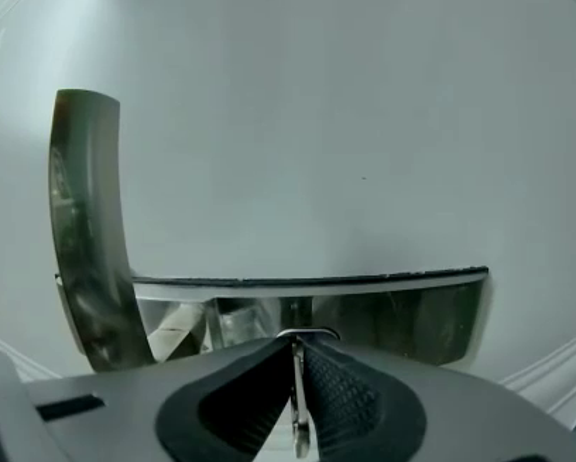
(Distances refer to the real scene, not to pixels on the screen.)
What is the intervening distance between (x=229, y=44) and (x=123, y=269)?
132 mm

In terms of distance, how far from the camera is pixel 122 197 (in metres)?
0.115

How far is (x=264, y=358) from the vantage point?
82mm

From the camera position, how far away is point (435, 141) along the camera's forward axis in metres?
0.104

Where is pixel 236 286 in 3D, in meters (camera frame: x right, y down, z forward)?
(-0.028, 0.030, 0.114)

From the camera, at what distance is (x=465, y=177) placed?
0.345 feet

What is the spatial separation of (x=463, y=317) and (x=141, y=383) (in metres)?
0.180

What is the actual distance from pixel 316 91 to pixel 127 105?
0.119m

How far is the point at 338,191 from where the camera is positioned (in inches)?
4.35

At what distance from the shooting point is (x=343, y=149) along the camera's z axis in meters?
0.108

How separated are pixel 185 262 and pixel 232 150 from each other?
6.8 centimetres

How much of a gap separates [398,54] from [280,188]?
11.0cm

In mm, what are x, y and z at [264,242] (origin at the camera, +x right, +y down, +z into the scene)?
(-13, 6, 115)

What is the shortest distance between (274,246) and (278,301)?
3.0 centimetres

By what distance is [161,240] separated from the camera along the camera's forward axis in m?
0.117

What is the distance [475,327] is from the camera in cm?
11.7

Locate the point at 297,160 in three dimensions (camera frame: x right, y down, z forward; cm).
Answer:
(0.5, -3.7, 11.0)

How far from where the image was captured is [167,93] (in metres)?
0.107
